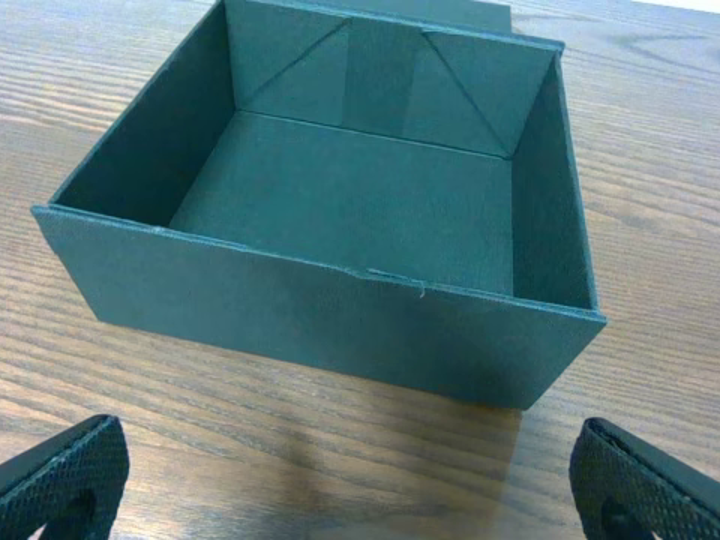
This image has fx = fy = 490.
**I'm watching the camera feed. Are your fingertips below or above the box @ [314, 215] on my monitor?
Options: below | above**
below

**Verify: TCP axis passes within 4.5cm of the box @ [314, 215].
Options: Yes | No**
Yes

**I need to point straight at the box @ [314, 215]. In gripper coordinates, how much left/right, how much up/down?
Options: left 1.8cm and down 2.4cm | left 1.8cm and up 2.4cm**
left 1.8cm and down 2.4cm

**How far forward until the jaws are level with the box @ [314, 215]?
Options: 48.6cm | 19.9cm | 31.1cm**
19.9cm

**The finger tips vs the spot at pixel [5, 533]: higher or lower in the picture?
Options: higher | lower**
higher

